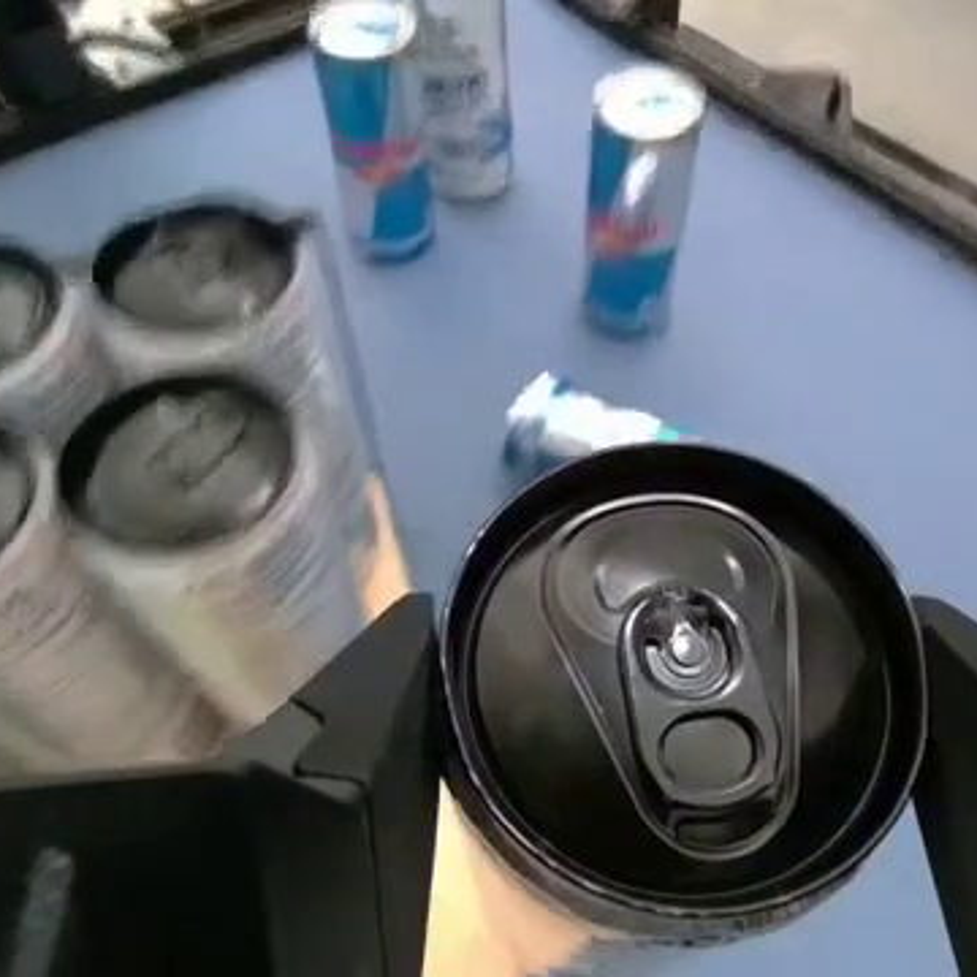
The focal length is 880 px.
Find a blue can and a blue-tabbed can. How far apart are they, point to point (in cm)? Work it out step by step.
Blue can: pixel (354, 90), depth ≈ 43.0 cm
Blue-tabbed can: pixel (565, 424), depth ≈ 39.8 cm
Offset in the image plane ≈ 19.8 cm
Depth offset = 43.0 - 39.8 = 3.2 cm
Distance = sqrt(offset in the image plane^2 + depth offset^2) = sqrt(19.8^2 + 3.2^2) = 20.1 cm
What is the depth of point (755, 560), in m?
0.108
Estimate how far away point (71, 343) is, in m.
0.223
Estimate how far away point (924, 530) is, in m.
0.426
